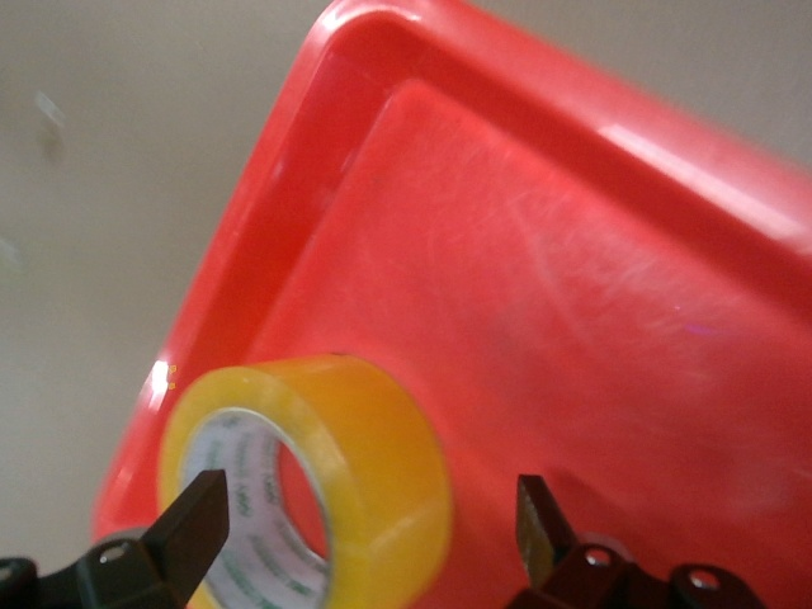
### Need the left-right offset of the tape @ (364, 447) wrt the fingertips. (in mm) Digits only. Use signs: + is left.
4

### Tell me the sideways offset of the plain red tray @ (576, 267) relative to the end effector. (in mm) Digits only. Positive means left.
-65

